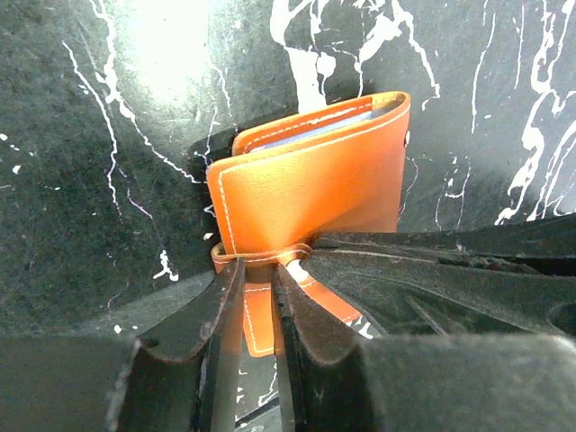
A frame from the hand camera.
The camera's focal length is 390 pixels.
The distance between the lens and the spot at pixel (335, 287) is 14.5cm.
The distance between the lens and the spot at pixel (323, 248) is 14.3cm.
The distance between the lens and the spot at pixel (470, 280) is 10.9cm.
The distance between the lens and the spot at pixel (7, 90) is 9.0cm.
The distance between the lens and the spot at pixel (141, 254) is 13.4cm.
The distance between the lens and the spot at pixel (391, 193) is 16.2cm.
